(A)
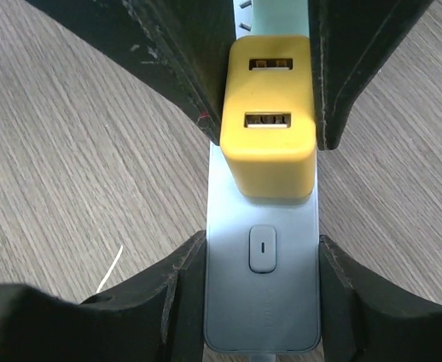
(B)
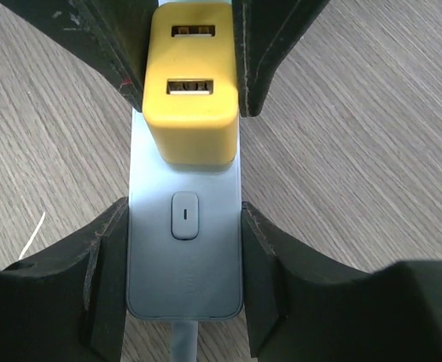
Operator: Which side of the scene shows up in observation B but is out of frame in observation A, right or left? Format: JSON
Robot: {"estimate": "right"}
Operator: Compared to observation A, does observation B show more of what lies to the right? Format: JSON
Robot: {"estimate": "yes"}
